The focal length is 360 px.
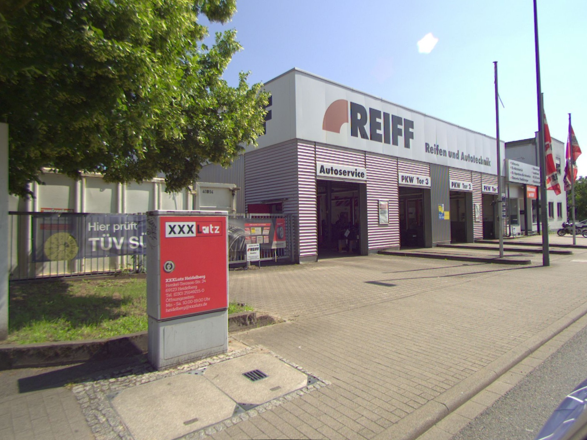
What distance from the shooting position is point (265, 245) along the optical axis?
1205 centimetres

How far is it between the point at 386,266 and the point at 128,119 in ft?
31.6

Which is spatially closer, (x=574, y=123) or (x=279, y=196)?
(x=279, y=196)

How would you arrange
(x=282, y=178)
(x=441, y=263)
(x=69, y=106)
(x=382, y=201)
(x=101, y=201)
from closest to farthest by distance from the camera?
(x=69, y=106) < (x=101, y=201) < (x=441, y=263) < (x=282, y=178) < (x=382, y=201)

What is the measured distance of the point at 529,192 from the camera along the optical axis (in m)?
27.9

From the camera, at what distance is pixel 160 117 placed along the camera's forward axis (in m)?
4.14

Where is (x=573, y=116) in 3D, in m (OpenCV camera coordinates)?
(14.61, -5.18, 19.22)

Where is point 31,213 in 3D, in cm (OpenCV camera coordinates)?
(-568, -14, 779)

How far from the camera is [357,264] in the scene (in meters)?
12.0

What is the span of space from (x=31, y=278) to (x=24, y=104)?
16.9 ft

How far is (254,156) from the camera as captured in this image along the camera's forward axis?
14833 mm

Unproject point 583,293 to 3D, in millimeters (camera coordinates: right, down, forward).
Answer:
(5676, 1379, 7254)

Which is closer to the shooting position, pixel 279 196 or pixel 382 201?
pixel 279 196

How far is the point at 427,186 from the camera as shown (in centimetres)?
1908

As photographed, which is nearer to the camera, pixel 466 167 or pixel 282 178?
pixel 282 178

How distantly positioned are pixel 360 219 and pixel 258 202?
4.46 meters

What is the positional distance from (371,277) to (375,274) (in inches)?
20.6

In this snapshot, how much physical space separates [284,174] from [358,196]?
4.02 meters

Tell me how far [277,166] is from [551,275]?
8958 millimetres

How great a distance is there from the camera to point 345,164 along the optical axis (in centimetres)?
1450

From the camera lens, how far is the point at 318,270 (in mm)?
10509

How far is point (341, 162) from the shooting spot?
47.1ft

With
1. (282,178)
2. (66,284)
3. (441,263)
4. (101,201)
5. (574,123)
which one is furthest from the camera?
(574,123)
